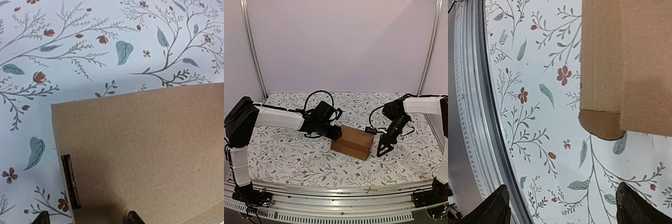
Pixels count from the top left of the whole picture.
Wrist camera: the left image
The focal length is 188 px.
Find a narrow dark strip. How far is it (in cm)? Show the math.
Position in the image: (72, 182)
Endpoints: (65, 155), (76, 209)
Size in pixels = sqrt((76 - 65)^2 + (209 - 155)^2) = 55 px
Real size ≈ 3.0 cm
Distance = focal length * real size / size in pixels = 188 * 3.0 / 55 = 10.3 cm
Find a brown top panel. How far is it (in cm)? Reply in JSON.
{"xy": [161, 160], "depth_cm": 10.6}
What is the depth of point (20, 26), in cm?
17.2
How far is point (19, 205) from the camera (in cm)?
13.4
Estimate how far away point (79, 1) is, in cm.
19.3
